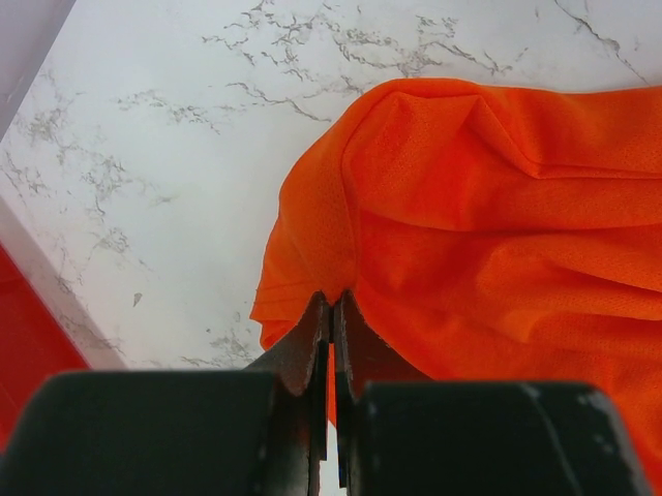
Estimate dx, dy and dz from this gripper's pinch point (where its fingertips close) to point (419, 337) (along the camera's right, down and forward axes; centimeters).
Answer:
(4.1, 2.4, 4.6)

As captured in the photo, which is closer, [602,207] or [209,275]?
[602,207]

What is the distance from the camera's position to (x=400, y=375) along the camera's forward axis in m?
0.076

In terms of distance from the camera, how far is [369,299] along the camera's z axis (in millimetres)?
196

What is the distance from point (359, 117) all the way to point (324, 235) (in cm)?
5.0

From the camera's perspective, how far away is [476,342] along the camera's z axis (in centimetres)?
19.0

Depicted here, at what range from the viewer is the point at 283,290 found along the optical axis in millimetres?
188

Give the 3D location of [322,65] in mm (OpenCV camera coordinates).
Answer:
(-8, -100, 220)

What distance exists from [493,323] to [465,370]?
2.9cm

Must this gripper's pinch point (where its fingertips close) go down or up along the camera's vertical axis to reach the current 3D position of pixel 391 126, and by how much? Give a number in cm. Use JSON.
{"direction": "up", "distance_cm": 6.8}

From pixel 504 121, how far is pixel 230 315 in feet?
0.631

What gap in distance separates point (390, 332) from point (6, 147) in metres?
0.328

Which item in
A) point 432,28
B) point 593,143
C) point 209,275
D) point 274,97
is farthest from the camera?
point 209,275

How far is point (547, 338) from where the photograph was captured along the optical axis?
180 millimetres

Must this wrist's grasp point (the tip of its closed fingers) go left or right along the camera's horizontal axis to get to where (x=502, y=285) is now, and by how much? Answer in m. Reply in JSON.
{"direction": "right", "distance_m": 0.074}

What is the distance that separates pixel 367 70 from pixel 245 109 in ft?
0.249

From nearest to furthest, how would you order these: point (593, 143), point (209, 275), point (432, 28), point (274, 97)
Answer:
1. point (593, 143)
2. point (432, 28)
3. point (274, 97)
4. point (209, 275)

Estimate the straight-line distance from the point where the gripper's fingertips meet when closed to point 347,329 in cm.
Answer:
4.6

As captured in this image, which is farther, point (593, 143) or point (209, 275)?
point (209, 275)

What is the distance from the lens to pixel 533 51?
0.186m

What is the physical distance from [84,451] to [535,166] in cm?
18.8

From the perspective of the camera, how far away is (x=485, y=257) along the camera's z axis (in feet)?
0.586

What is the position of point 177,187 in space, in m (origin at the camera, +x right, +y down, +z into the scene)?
(-0.104, -0.040, 0.262)

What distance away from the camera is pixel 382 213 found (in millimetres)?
182

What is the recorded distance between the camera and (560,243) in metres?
0.174

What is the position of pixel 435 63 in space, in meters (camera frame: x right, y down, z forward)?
(0.049, -0.093, 0.201)
